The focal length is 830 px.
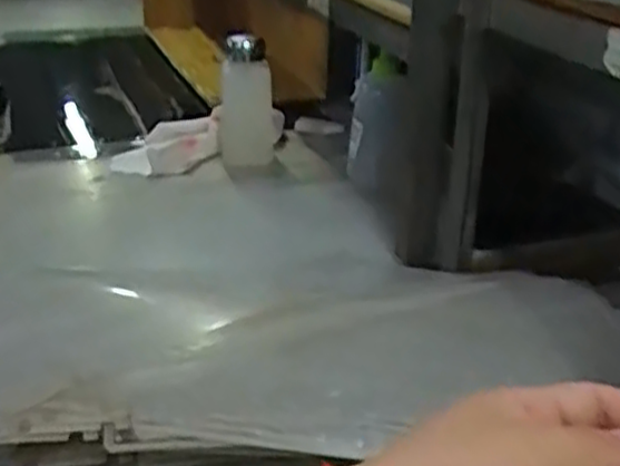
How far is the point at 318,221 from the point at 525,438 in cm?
42.7

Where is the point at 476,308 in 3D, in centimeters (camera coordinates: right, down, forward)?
(10.2, 4.6, 51.2)

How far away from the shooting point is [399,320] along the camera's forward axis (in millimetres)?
490

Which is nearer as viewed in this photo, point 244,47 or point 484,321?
point 484,321

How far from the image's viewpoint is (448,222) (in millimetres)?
608

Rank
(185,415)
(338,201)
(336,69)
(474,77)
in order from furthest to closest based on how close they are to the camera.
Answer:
(336,69) → (338,201) → (474,77) → (185,415)

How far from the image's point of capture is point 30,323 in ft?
1.55

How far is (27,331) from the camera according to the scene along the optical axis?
46.6cm

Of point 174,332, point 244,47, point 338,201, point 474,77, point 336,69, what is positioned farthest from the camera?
point 336,69

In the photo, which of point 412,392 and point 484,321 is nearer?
point 412,392

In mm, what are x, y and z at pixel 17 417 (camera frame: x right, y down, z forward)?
(-139, 88, 390)

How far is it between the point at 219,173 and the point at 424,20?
34.9cm

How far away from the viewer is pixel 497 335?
0.50m

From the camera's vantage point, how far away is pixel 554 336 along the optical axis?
20.02 inches

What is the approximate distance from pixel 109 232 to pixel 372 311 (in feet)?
1.40

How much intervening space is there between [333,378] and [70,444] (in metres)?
0.14

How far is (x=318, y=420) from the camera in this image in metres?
0.43

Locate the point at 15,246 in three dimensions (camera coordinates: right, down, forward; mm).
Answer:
(-286, 14, 796)

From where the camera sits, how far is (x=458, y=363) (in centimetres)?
47.0

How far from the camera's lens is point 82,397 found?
41.2 cm

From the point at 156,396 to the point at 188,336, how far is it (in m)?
0.05

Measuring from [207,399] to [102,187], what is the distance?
46.2 cm

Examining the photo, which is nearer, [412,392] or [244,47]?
[412,392]
